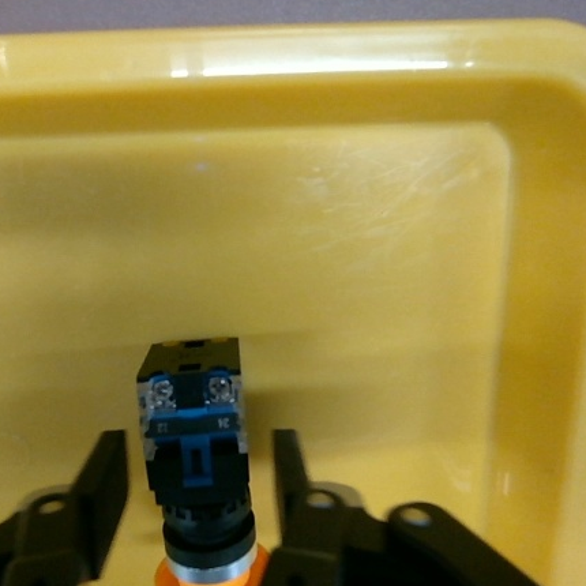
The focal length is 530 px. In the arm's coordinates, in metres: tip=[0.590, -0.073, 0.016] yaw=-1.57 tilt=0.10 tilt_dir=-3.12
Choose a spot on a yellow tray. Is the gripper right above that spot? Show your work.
Yellow tray: pixel (408, 207)
Spot straight below the gripper: (198, 457)
Error right in the picture ≈ 0.067 m
Error up in the picture ≈ 0.075 m
Picture right, in the arm's axes = (cos(yaw), sin(yaw)) = (cos(-1.57), sin(-1.57)) = (0.001, -1.000)
Picture up, in the arm's axes = (-sin(yaw), cos(yaw)) = (1.000, 0.001)
Move = error right × picture right + error up × picture up = 0.067 × (0.001, -1.000) + 0.075 × (1.000, 0.001) = (0.075, -0.067) m
New position = tip + move = (0.590, -0.073) + (0.075, -0.067) = (0.665, -0.140) m
Distance to move = √(0.075² + (-0.067)²) = 0.101 m
Lined up (within 0.02 m)? 0.101 ≥ 0.02, so no
